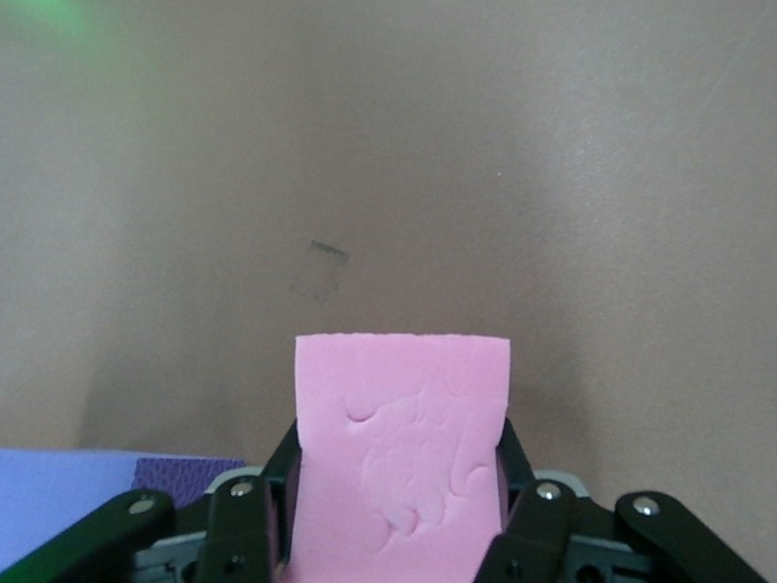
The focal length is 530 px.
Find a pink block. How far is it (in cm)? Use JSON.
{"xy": [400, 413], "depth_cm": 14.0}
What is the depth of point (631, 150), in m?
0.22
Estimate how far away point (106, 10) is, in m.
0.32
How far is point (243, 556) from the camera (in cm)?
8.7
